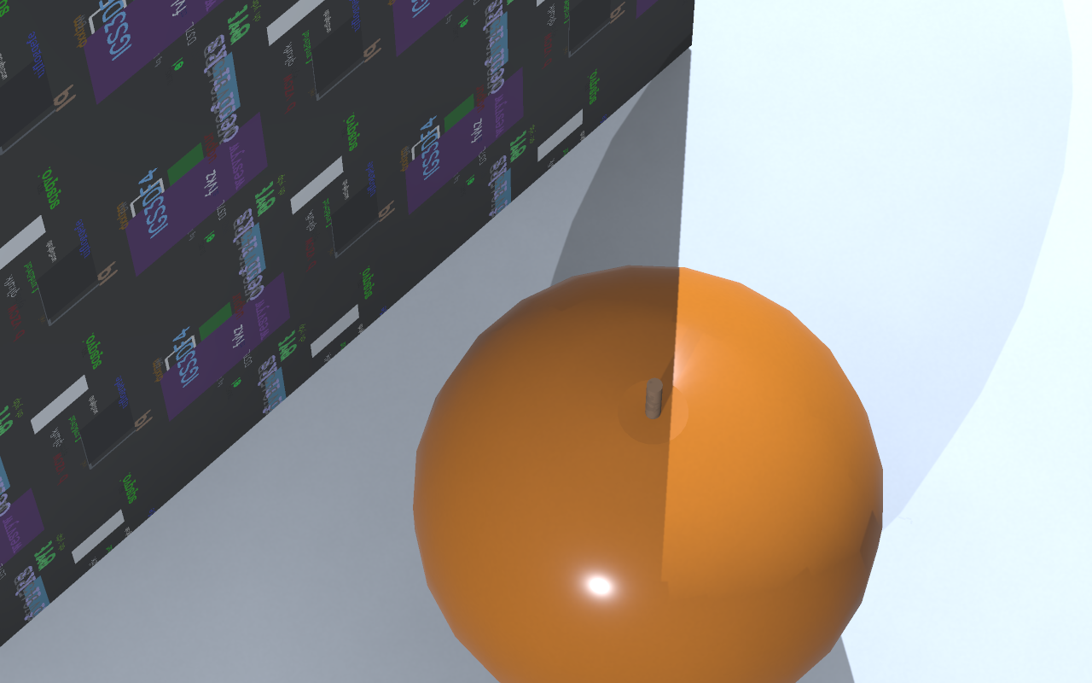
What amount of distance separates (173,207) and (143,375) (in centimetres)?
4.6

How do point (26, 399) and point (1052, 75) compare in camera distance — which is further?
point (1052, 75)

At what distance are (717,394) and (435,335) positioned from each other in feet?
0.314

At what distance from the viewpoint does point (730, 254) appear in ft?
2.238

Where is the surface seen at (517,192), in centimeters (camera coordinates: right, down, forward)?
(-0.5, -2.7, 68.5)

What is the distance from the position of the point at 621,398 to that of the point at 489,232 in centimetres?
10.0

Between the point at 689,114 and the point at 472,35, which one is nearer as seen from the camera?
the point at 472,35

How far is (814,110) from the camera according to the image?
695 millimetres

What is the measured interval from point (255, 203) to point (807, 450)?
96 millimetres

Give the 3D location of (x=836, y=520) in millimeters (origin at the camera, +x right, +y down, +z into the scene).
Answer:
(46, 28, 598)

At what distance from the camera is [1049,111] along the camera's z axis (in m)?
0.695

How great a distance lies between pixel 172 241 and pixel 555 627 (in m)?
0.086

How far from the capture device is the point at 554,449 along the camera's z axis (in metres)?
0.590

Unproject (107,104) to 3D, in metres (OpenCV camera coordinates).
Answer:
(-0.063, -0.034, 0.537)

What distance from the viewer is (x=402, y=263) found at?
0.666 meters

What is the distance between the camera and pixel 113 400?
612mm

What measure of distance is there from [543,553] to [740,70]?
0.142 metres

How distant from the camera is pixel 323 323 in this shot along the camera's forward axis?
0.658 meters

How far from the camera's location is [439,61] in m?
0.616

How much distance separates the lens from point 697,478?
0.587m
